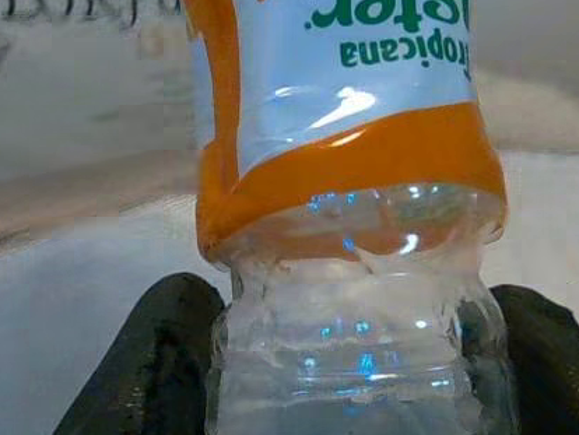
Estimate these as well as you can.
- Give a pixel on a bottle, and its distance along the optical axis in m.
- column 347, row 389, 0.072 metres
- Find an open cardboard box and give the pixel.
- Not in this picture
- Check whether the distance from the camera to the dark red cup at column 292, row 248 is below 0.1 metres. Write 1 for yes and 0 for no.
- Not in the image
